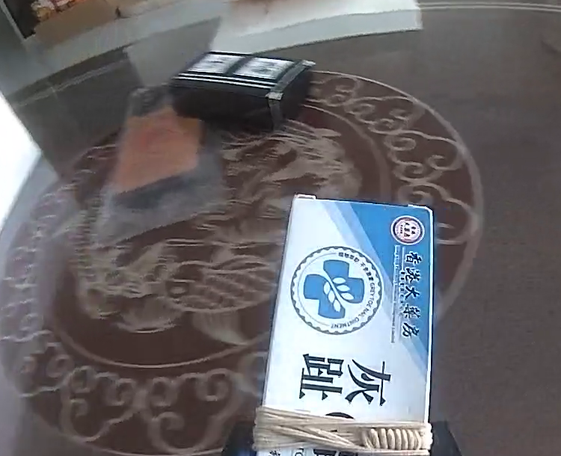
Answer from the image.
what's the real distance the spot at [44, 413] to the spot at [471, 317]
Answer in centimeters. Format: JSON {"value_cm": 24.8}
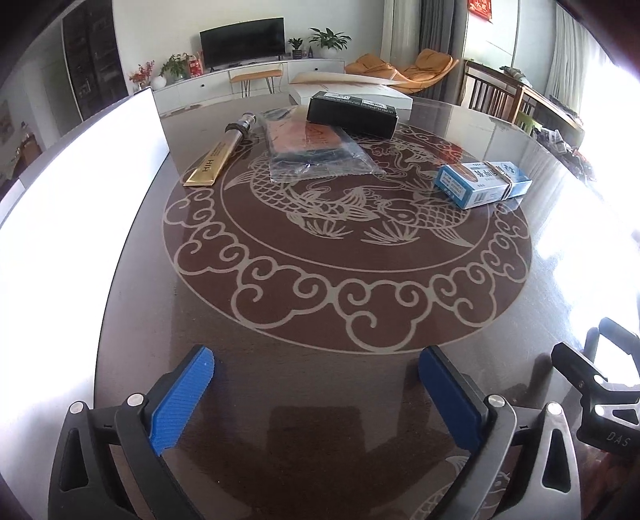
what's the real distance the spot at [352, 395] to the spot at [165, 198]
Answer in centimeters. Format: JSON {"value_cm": 22.4}
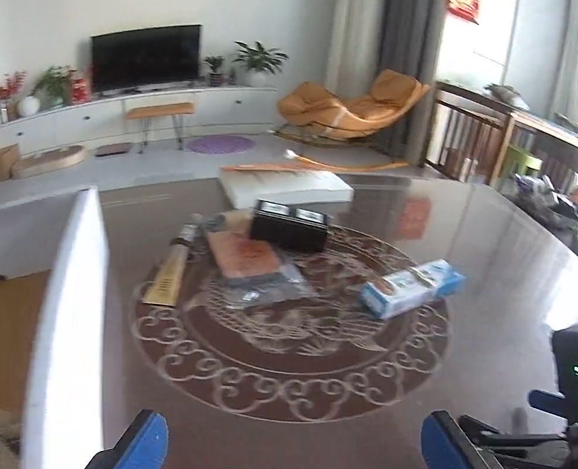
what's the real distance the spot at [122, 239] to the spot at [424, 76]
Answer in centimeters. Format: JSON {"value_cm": 259.8}
